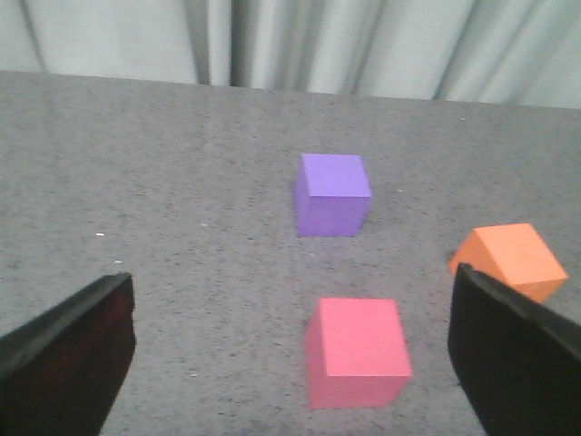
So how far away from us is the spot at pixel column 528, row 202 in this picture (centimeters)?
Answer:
53.2 centimeters
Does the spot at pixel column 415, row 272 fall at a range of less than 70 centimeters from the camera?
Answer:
yes
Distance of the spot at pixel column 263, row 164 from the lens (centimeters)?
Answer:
51.6 centimeters
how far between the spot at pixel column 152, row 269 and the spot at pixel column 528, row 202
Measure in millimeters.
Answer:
431 millimeters
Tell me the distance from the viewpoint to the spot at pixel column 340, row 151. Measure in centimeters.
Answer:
55.3 centimeters
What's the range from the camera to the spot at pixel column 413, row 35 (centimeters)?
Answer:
60.5 centimeters
